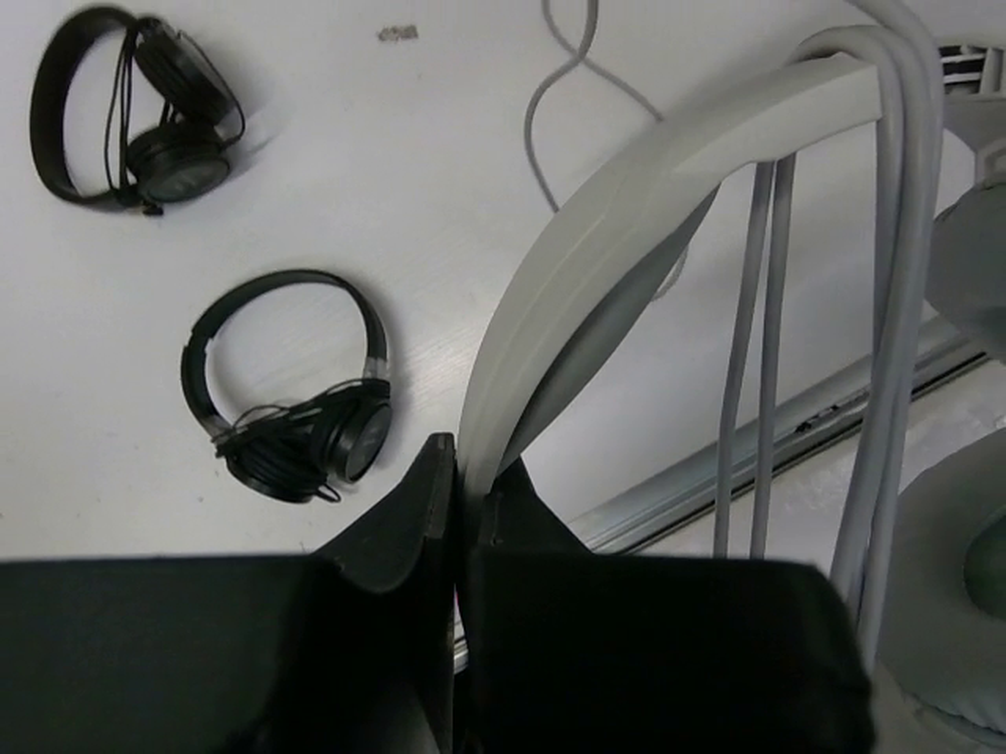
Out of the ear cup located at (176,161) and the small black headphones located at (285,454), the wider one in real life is the small black headphones.
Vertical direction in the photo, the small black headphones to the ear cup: up.
